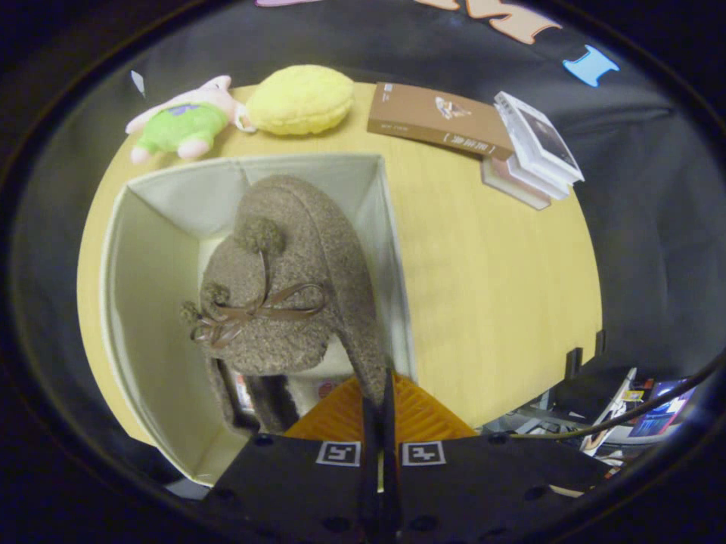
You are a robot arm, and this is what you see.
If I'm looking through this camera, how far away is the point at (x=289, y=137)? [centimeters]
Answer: 32.8 cm.
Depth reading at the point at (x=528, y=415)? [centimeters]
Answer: 111.8 cm.
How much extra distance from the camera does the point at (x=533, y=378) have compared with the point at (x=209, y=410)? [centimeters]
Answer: 13.1 cm.
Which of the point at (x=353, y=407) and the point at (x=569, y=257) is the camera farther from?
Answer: The point at (x=569, y=257).
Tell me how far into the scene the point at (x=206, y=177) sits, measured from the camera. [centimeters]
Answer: 15.0 cm.
